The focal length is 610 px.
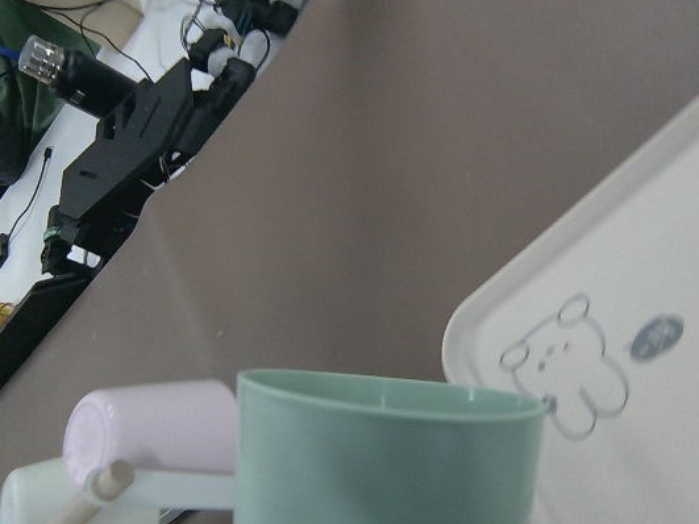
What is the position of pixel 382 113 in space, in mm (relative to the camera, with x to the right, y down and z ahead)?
(26, -119, 498)

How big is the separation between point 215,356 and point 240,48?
43.7cm

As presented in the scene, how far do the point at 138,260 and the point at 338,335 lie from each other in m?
0.32

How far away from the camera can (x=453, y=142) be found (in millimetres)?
442

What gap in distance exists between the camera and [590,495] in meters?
0.31

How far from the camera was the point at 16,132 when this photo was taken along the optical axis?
131.5cm

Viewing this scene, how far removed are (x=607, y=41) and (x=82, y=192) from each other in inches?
24.06

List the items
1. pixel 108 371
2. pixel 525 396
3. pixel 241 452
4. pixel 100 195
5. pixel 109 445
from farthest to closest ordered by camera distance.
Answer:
1. pixel 100 195
2. pixel 108 371
3. pixel 525 396
4. pixel 109 445
5. pixel 241 452

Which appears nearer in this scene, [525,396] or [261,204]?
[525,396]

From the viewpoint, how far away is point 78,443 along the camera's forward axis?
33.1cm

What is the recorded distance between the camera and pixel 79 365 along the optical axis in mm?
694

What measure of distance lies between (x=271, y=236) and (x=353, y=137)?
0.366 feet

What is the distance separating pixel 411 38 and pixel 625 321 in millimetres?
291

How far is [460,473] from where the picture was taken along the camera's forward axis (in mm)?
122

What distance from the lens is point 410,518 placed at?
0.12m

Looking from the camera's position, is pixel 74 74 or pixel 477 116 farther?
pixel 74 74

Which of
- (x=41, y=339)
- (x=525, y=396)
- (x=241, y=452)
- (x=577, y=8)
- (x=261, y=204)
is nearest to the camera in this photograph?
(x=241, y=452)

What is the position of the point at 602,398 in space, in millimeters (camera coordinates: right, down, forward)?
(131, 71, 322)

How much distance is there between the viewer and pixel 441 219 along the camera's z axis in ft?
1.40

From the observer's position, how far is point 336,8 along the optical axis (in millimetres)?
577

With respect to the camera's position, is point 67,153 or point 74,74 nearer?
point 74,74

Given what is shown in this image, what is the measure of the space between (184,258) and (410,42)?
0.987 feet

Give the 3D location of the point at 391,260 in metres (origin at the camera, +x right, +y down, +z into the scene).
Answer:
(0.030, -0.001, 0.445)
